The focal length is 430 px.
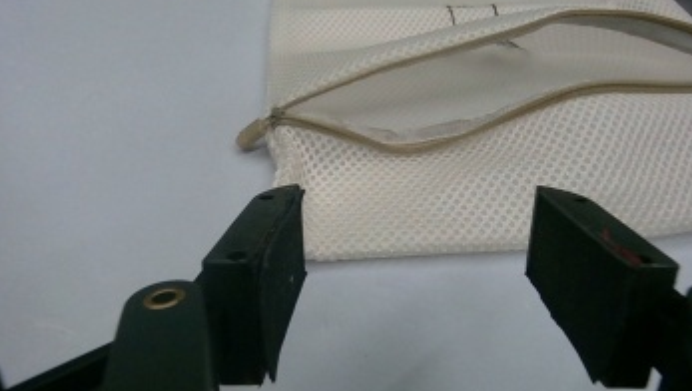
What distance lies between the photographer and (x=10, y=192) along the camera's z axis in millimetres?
194

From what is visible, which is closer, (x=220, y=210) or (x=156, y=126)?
(x=220, y=210)

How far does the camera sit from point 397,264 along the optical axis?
6.73 inches

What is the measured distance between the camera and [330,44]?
0.270 metres

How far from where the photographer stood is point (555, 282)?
0.088m

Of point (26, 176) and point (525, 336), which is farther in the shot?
point (26, 176)

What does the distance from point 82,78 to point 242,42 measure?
0.302ft

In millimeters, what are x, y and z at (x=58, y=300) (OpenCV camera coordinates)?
(-102, 37, 160)

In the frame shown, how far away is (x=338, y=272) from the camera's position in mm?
169

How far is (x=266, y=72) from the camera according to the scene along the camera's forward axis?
25.6 cm

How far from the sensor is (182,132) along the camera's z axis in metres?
0.222

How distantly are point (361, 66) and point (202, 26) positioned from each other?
0.148 metres

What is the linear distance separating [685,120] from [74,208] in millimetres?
275

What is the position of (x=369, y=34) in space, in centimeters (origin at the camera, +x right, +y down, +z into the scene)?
(1.6, -10.3, 27.7)

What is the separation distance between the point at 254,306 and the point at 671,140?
20.5 cm

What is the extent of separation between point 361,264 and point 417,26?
0.602 ft

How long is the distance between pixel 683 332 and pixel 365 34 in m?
0.252

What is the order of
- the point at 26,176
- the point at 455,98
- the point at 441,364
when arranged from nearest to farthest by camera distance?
the point at 441,364
the point at 26,176
the point at 455,98

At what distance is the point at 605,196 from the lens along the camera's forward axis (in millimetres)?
179

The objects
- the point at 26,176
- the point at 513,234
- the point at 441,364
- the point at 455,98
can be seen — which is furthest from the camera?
the point at 455,98

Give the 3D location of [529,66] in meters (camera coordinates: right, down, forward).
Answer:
(0.113, -0.079, 0.258)

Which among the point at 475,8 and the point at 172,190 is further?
the point at 475,8

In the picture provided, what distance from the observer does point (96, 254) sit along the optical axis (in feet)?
0.569
